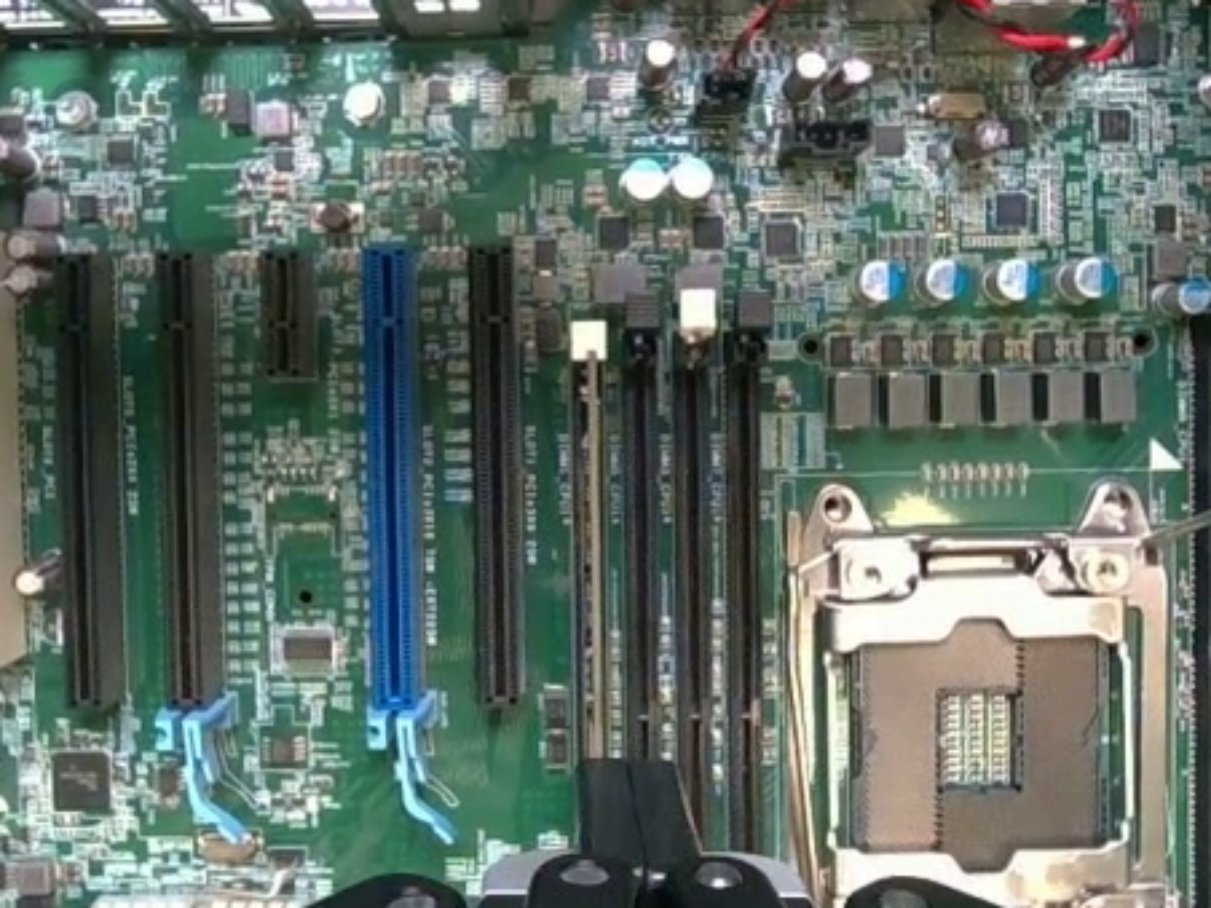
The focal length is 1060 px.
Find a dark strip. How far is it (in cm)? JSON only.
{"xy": [84, 282], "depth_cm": 20.4}
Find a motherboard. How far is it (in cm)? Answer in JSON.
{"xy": [376, 435], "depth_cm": 20.5}
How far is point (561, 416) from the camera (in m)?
0.213
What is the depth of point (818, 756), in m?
0.212
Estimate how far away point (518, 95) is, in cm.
21.2
